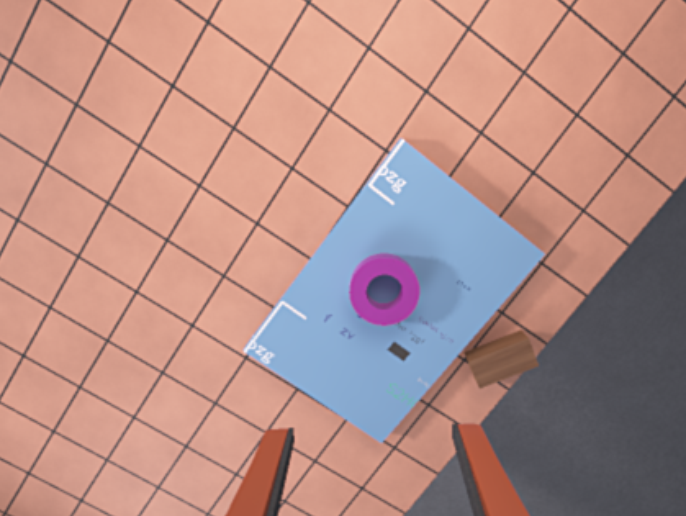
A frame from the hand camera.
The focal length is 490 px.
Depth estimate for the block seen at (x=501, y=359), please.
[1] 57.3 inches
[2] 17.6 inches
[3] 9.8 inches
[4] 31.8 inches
2
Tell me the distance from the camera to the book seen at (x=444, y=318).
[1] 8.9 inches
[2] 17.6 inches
2
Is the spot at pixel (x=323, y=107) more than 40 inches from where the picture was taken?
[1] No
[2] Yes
1
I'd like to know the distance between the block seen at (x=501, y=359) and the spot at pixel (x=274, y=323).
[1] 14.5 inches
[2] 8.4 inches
2
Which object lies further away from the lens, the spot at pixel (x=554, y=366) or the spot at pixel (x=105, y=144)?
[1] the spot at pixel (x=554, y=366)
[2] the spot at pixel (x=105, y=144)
1
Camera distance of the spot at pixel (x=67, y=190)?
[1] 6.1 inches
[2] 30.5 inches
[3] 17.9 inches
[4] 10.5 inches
3
